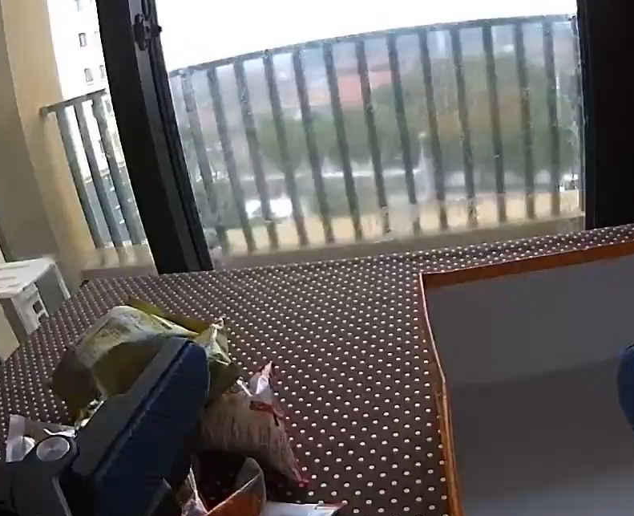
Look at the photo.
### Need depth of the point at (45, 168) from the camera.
2.268 metres

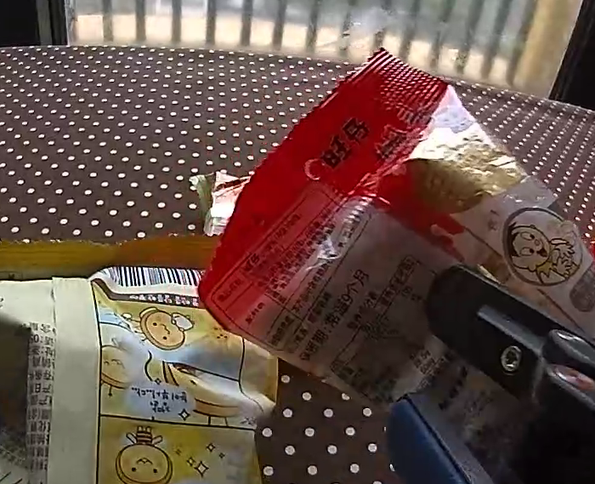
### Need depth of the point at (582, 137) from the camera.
0.452 metres

